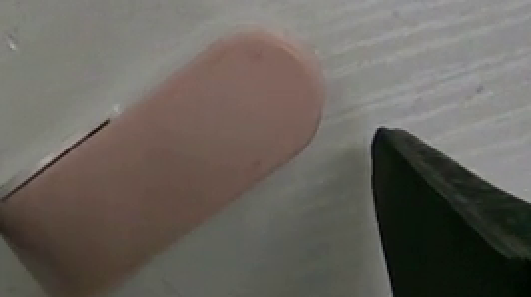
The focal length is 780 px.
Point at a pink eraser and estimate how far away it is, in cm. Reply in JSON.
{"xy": [236, 112], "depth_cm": 12.6}
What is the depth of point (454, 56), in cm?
16.0
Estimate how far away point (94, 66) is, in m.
0.160
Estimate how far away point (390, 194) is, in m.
0.135
